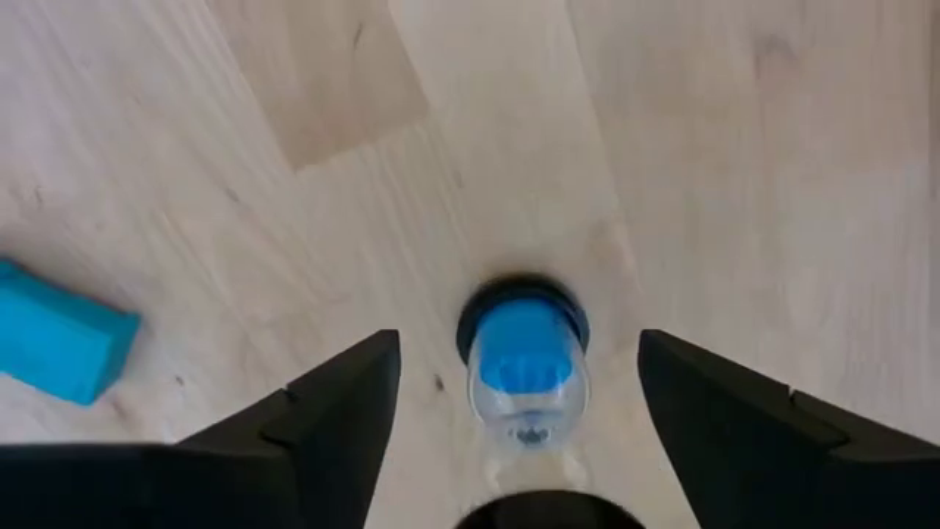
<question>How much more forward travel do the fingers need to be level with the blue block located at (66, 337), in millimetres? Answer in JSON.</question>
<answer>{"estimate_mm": 44}</answer>
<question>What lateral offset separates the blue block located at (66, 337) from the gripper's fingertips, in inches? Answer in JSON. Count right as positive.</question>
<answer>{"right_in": -5.8}</answer>
